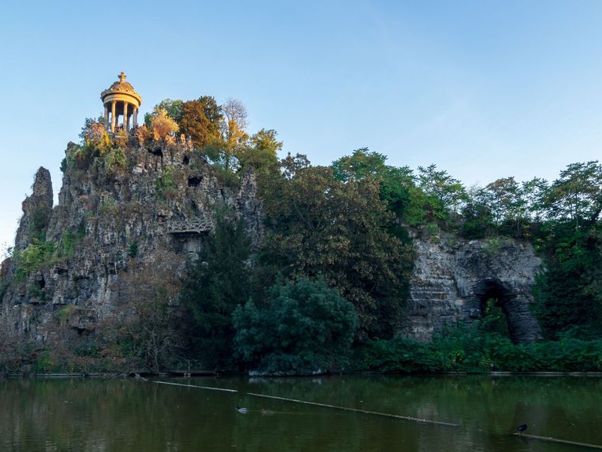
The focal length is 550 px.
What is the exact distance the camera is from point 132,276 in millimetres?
28977

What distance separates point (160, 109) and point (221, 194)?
1037 cm

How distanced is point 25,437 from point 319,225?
20368 mm

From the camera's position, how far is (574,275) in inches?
1252

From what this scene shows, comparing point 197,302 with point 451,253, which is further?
point 451,253

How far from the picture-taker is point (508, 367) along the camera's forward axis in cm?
2742

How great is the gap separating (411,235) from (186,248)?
46.5ft

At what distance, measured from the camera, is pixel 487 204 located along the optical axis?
35423mm

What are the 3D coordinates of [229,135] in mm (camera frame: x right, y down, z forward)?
(-5919, -7450, 45280)

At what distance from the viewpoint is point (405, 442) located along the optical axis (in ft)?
32.7

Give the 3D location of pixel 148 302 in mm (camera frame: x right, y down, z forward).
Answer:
(-7836, 3925, 28016)

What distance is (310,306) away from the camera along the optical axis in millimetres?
25092

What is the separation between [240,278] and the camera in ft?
92.5

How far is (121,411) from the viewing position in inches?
565

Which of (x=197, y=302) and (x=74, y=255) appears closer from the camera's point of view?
(x=197, y=302)

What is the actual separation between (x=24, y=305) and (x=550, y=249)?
3267cm

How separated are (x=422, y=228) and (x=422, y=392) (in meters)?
17.1

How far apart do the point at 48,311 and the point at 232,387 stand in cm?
1881

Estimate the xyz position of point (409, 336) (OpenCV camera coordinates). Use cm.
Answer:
(614, 626, 3195)

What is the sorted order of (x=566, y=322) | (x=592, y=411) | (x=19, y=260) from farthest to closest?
(x=19, y=260) > (x=566, y=322) > (x=592, y=411)

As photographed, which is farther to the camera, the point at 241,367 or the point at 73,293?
the point at 73,293

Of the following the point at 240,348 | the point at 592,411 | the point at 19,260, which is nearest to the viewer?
the point at 592,411

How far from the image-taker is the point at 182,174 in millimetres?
38272
